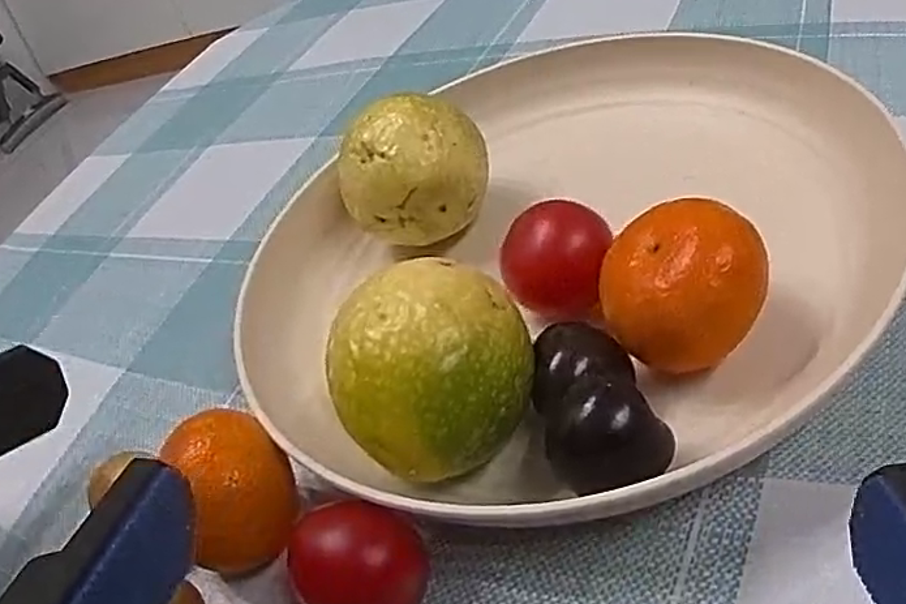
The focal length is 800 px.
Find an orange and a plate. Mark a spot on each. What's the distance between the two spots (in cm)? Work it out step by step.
Orange: at (685, 271), depth: about 17.1 cm
Plate: at (627, 124), depth: about 27.9 cm
Offset in the image plane: about 4.9 cm
Depth offset = 27.9 - 17.1 = 10.8 cm
Total distance = sqrt(offset in the image plane^2 + depth offset^2) = sqrt(4.9^2 + 10.8^2) = 11.9 cm
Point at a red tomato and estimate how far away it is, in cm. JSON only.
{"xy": [359, 560], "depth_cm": 15.1}
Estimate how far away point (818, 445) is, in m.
0.168
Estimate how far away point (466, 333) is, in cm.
16.5
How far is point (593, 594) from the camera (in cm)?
15.8
